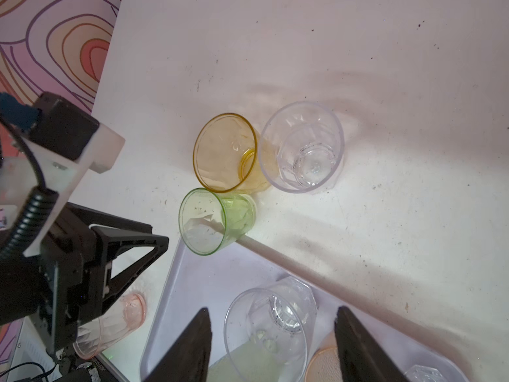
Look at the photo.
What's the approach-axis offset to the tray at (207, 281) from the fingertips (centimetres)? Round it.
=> 18 cm
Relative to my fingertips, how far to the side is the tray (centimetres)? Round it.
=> Left by 10 cm
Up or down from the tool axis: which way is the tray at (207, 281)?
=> Down
